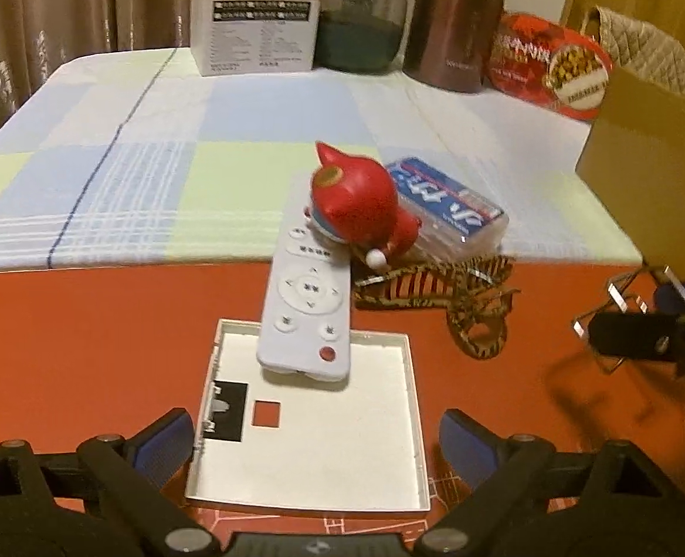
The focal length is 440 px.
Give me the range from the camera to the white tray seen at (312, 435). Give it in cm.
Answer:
16.7
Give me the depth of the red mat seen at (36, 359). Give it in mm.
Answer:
168
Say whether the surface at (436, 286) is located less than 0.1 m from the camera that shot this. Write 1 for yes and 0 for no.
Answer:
0
